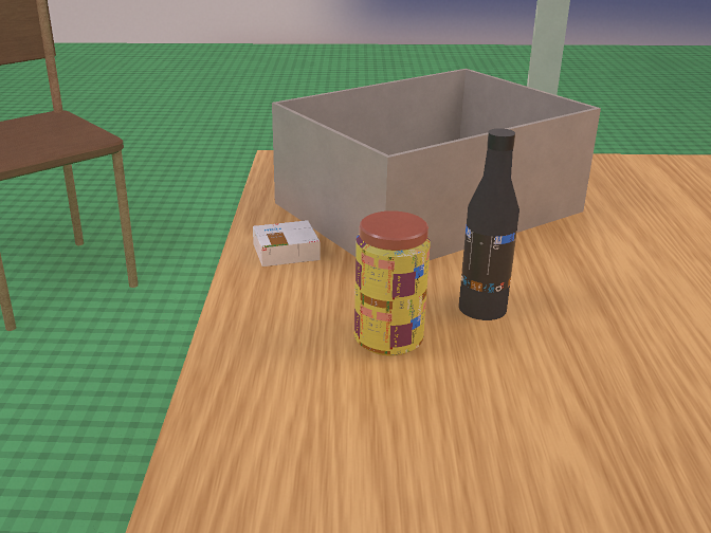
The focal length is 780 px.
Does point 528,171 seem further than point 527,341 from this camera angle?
Yes

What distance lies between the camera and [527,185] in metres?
1.176

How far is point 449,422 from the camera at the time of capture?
2.622 ft

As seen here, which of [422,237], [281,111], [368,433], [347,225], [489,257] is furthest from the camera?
[281,111]

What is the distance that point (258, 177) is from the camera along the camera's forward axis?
1.396m

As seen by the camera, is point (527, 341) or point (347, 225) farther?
point (347, 225)

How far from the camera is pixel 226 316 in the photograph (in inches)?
38.21

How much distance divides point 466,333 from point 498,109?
561 millimetres

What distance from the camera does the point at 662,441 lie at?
0.783 meters

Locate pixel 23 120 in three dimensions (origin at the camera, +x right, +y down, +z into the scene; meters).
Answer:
(-0.999, -0.442, 2.305)

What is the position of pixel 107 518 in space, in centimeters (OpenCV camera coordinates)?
(-49.0, 49.9, 152.2)

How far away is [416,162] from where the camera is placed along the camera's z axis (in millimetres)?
1028

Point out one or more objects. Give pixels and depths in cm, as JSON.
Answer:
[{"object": "box", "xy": [286, 243], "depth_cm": 108.7}, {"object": "bottle", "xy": [490, 234], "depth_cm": 92.3}, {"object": "jar", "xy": [390, 282], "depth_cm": 85.1}]

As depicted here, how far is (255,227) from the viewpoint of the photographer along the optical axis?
113.2 centimetres

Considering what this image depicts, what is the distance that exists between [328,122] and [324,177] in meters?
0.179

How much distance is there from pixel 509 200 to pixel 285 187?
0.446 m

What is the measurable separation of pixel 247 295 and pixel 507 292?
0.331m

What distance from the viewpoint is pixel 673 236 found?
120.4 centimetres
